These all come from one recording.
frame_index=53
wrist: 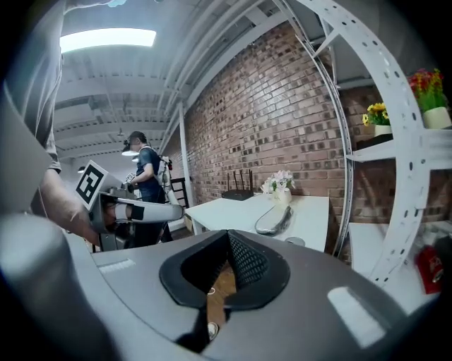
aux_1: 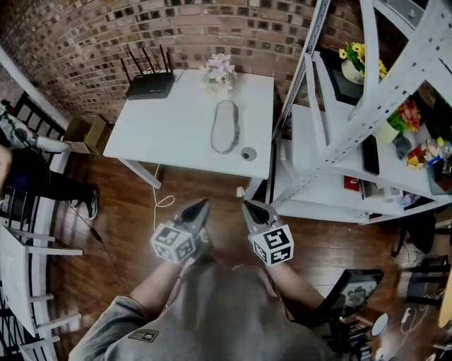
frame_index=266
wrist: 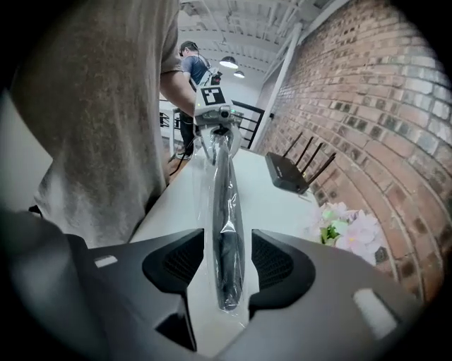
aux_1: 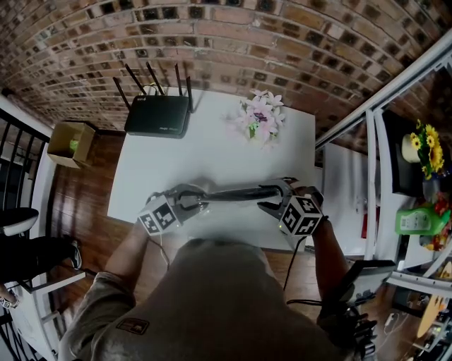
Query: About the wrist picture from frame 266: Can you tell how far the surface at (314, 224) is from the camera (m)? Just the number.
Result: 0.17
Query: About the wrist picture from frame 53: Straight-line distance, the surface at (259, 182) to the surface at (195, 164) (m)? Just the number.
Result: 1.35
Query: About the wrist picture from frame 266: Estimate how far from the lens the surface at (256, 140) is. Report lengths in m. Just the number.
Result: 1.73
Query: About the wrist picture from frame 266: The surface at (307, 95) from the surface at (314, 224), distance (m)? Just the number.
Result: 1.06
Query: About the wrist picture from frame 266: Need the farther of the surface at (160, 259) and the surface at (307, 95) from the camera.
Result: surface at (307, 95)
